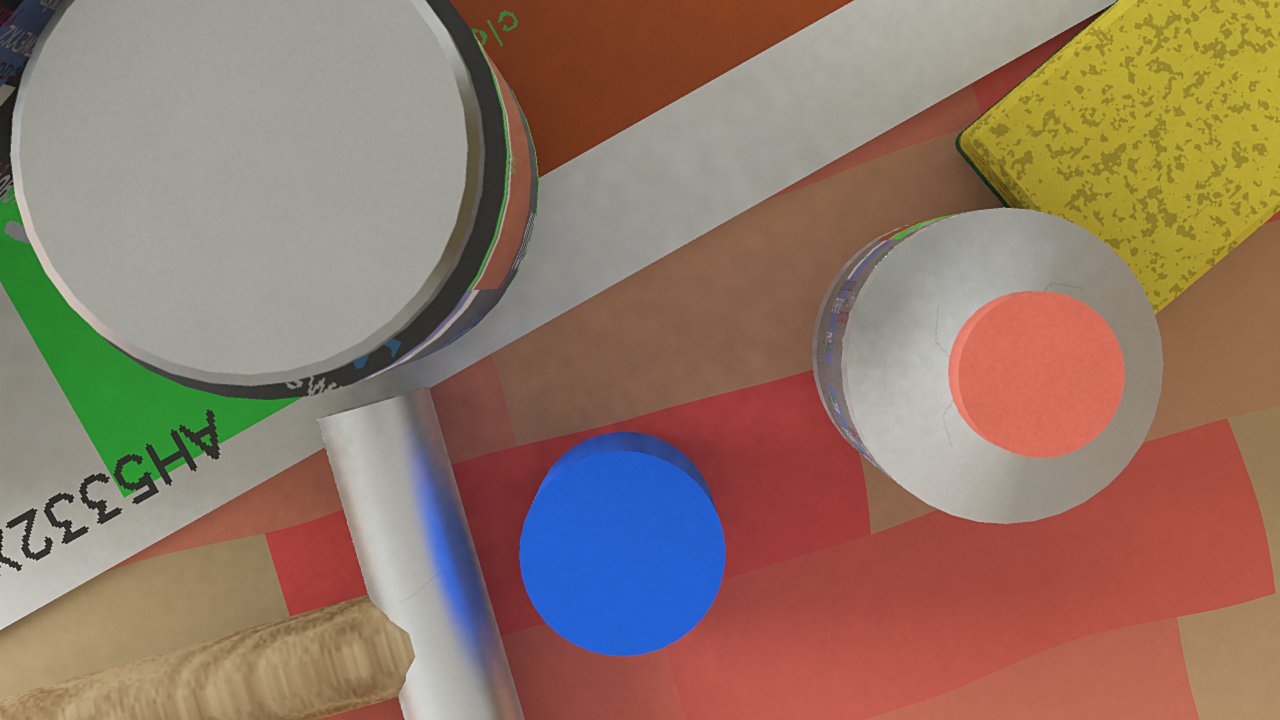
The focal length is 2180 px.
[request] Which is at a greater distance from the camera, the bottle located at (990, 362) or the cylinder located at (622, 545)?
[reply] The cylinder.
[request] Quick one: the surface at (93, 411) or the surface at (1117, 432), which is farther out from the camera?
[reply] The surface at (93, 411).
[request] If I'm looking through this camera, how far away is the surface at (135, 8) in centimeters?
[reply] 36.5 cm.
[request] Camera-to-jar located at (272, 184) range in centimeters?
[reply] 36.6 cm.
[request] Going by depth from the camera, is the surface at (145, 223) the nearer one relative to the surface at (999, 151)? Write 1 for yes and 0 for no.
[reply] 1
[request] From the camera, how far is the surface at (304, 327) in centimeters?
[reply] 36.7 cm.
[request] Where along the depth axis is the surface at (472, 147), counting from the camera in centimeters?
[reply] 36.6 cm.
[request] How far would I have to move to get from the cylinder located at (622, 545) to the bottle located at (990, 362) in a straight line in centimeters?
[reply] 10.4 cm.
